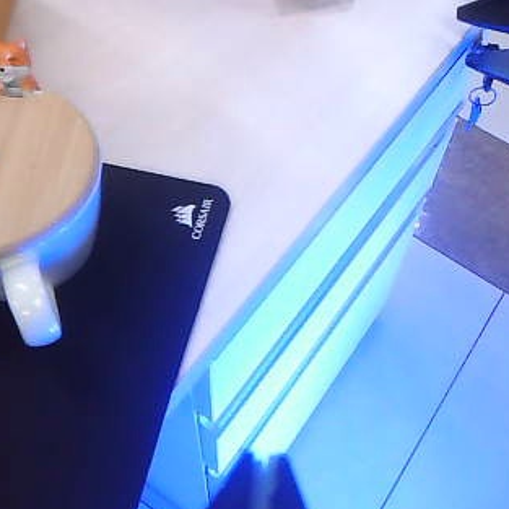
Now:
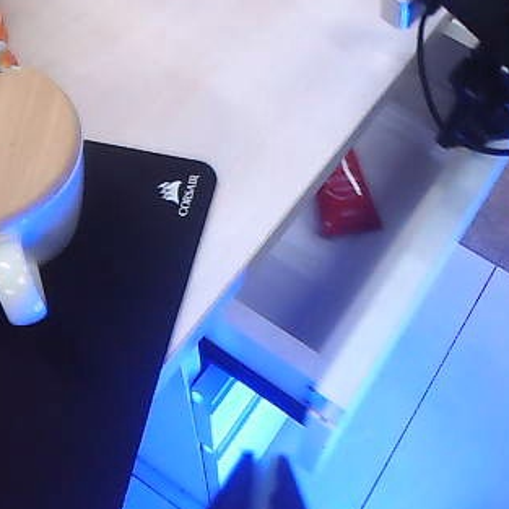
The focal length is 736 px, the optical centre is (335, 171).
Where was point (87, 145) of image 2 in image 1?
[105, 169]
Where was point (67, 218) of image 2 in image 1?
[83, 241]
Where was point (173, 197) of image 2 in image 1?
[186, 221]
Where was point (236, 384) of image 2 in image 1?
[243, 408]
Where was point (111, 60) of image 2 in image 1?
[128, 85]
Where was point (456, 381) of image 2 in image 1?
[462, 407]
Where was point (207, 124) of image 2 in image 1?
[221, 149]
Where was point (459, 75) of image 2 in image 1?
moved
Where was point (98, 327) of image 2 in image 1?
[111, 349]
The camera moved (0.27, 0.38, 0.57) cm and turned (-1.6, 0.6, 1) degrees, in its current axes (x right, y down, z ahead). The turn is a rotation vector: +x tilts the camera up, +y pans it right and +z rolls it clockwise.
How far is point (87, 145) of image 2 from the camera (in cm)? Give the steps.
In image 1: (105, 169)
Lens distortion: small
With the camera's turn undone = (105, 169) rotated by (1.6, -0.6, -1) degrees = (96, 152)
Disparity in x = 96 - 87 = 9 px, too small to triangulate
Depth: about 45.4 cm
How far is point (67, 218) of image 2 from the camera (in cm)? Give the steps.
In image 1: (83, 241)
Lens distortion: small
With the camera's turn undone = (83, 241) rotated by (1.6, -0.6, -1) degrees = (76, 225)
Disparity in x = 76 - 67 = 9 px, too small to triangulate
Depth: about 38.6 cm
